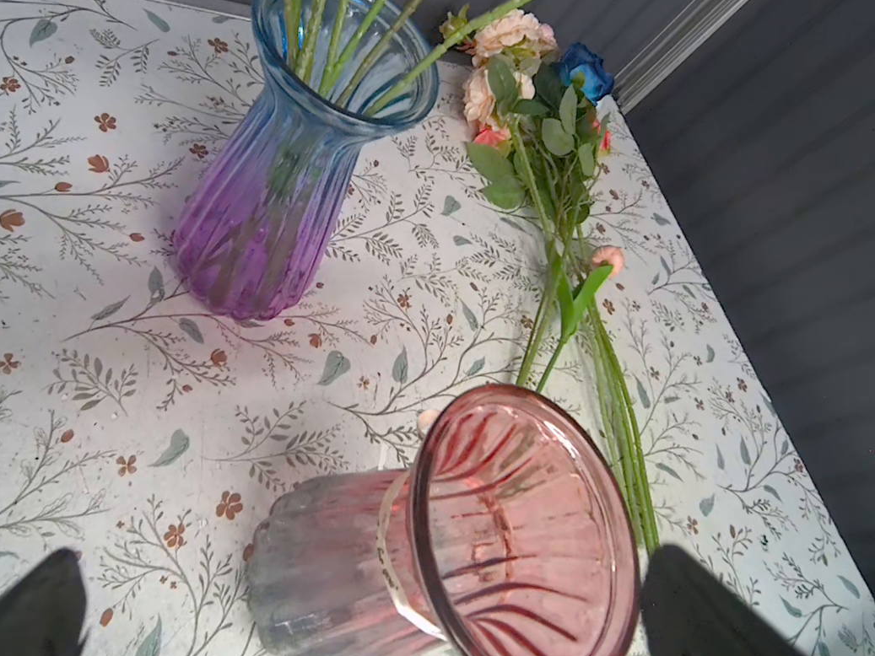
the pink vase seen at (399, 565) lateral side - Right.
the purple vase seen at (264, 203) lateral displacement - Left 0.054 m.
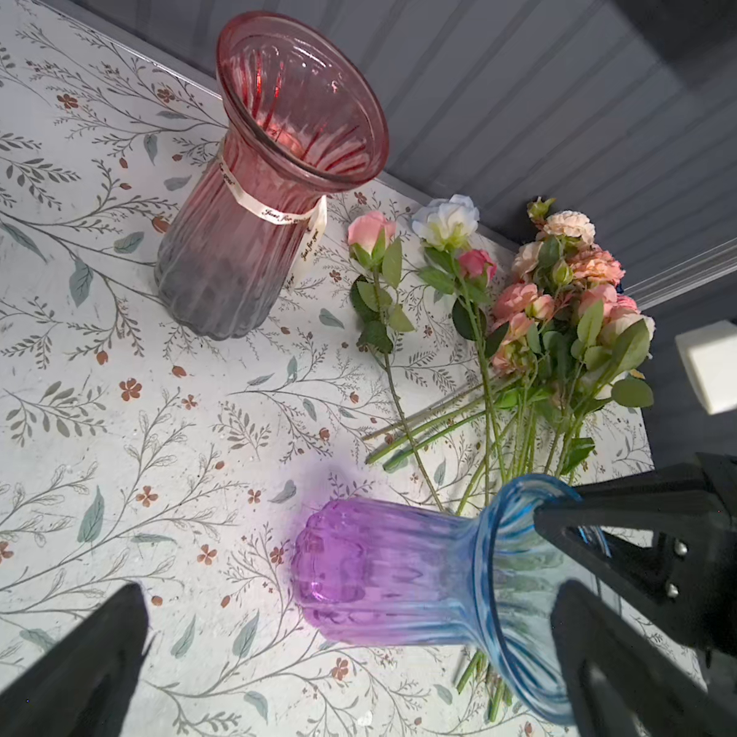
the pink rose seen at (371, 223) lateral side - Right.
the pink vase seen at (306, 144) lateral displacement - Left 0.024 m.
